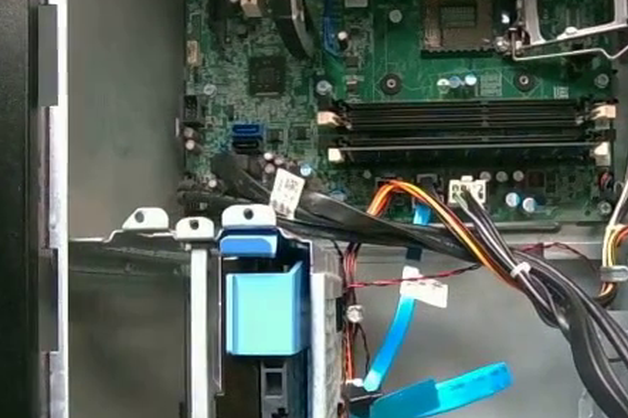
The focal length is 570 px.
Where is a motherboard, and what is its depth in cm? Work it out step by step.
Location: (349, 63)
Opposite edges: (186, 80), (611, 80)
Apparent size = 611 - 186 = 425 px
Actual size ≈ 24.2 cm
Depth = focal length * actual size / apparent size = 570 * 24.2 / 425 = 32.5 cm
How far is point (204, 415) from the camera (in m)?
0.183
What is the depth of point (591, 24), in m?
0.306
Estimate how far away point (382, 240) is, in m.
0.265
